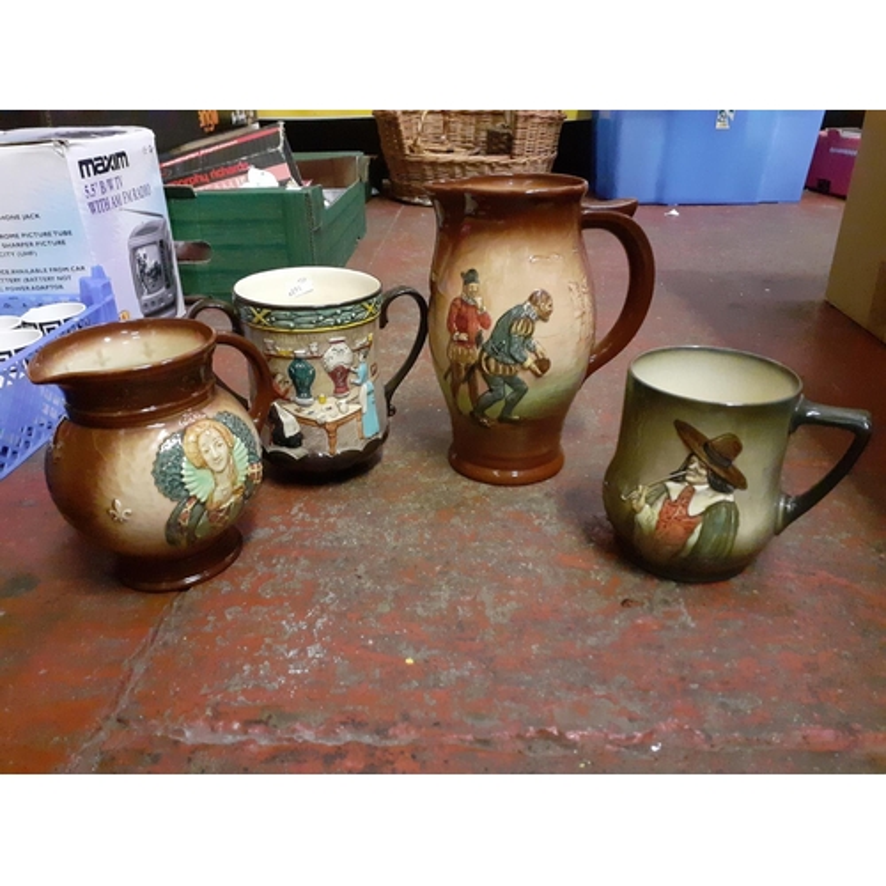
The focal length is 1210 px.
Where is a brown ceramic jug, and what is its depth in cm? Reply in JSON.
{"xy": [521, 316], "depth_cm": 88.8}
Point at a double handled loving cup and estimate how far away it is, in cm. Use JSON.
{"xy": [321, 364], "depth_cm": 90.6}
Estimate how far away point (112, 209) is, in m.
1.16
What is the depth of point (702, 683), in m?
0.79
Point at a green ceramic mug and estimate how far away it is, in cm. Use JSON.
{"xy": [713, 459], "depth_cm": 81.2}
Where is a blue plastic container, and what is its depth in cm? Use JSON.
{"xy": [704, 155], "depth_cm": 192.6}
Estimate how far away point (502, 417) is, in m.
0.92
